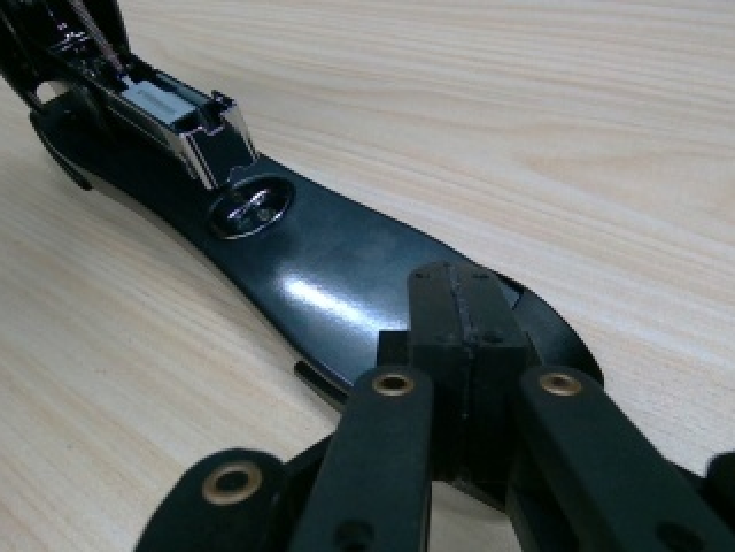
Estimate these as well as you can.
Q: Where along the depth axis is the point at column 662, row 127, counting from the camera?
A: 167 mm
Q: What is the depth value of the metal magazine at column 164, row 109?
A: 137 mm
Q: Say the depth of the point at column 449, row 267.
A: 100 mm
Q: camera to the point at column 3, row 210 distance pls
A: 206 mm
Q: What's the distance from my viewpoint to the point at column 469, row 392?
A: 75 mm
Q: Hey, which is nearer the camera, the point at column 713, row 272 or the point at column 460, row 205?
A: the point at column 713, row 272
